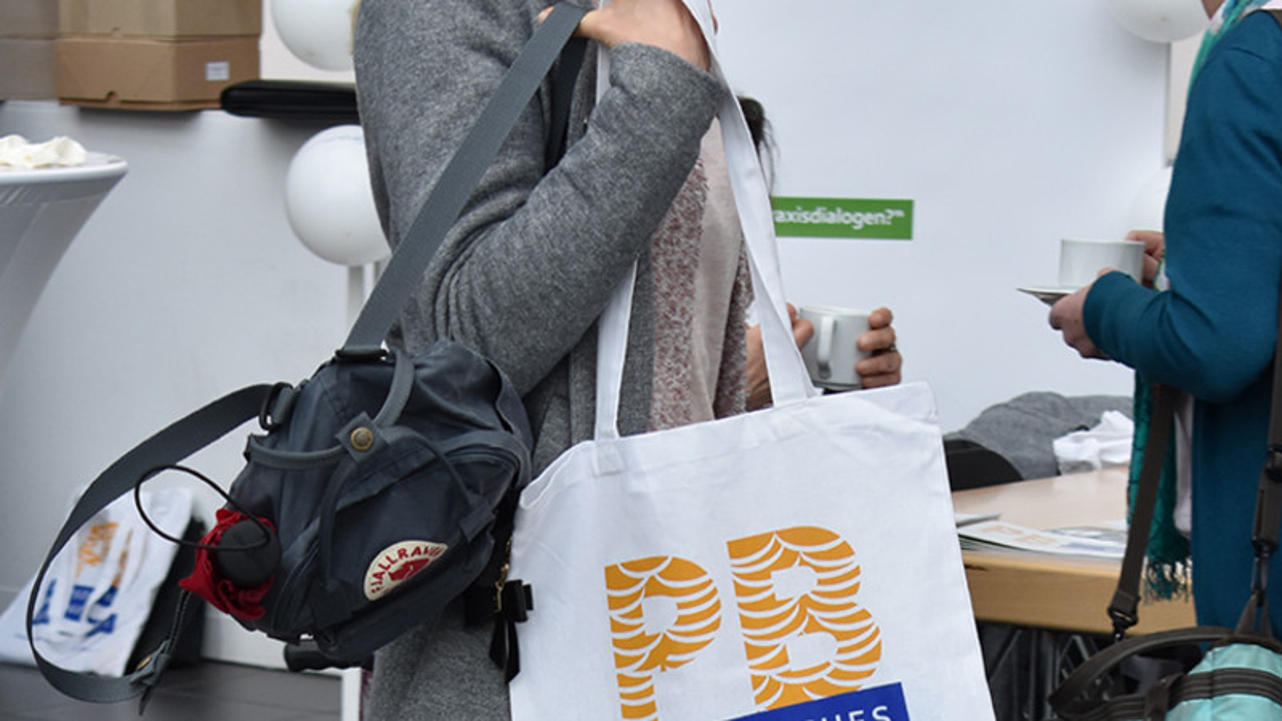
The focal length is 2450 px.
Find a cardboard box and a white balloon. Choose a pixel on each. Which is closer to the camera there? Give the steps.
Cardboard box: at (151, 71), depth ≈ 444.3 cm
White balloon: at (335, 199), depth ≈ 368.7 cm
Compare the depths: 368.7 < 444.3
Closer: white balloon
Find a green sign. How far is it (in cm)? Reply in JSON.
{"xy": [842, 218], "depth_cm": 455.4}
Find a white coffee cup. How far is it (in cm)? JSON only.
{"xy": [834, 345], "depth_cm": 261.6}
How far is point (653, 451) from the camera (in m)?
1.995
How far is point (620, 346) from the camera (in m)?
1.997
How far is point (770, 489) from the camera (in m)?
2.005
